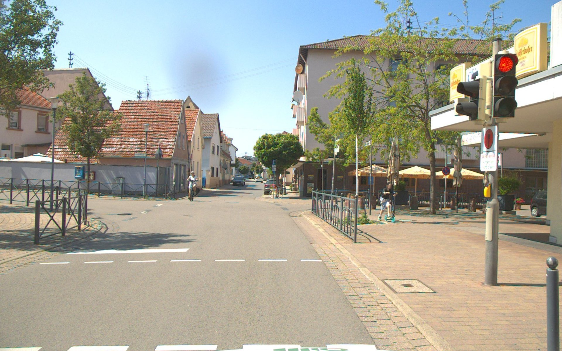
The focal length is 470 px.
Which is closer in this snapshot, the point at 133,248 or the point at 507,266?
the point at 507,266

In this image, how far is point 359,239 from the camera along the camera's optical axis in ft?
36.2

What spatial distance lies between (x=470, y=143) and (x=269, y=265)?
1196cm

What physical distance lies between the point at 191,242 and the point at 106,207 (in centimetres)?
1379

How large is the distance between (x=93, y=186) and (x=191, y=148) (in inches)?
475

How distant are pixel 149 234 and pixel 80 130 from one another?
22.2 metres

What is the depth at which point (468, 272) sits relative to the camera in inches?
284

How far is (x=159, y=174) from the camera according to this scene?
34.1 metres

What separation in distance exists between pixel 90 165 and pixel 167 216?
694 inches

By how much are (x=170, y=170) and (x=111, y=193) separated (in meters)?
4.96

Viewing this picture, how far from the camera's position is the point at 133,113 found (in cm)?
4098

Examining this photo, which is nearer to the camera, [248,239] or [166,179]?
[248,239]

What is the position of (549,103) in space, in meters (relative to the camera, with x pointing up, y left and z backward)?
(1.20, -4.84, -8.69)

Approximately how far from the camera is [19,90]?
522 inches

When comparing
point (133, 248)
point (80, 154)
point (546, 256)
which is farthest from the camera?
point (80, 154)

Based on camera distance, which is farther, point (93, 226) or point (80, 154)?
point (80, 154)

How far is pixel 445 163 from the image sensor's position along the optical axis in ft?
133

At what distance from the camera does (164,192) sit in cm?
3556

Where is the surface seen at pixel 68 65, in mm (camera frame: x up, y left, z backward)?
(10448, 22094, -48213)

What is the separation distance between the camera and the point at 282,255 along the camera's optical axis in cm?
884

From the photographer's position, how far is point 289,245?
1037cm

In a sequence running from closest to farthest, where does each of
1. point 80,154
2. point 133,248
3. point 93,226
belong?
point 133,248 → point 93,226 → point 80,154

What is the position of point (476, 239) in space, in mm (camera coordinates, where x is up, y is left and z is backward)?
(-1477, -4371, -10848)
